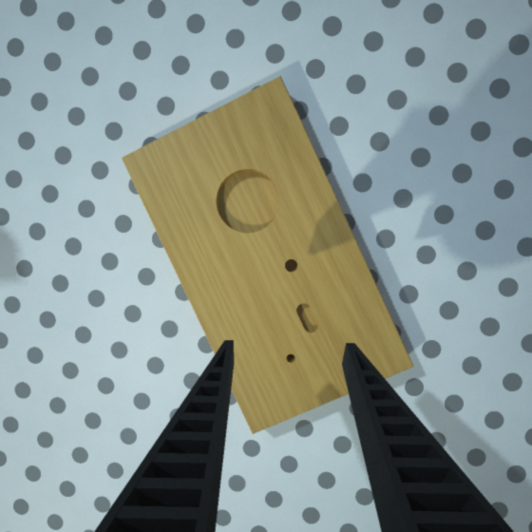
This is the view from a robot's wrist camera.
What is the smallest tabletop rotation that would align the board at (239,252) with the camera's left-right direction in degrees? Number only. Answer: 65
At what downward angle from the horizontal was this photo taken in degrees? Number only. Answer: 85
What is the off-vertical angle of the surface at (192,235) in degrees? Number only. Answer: 90
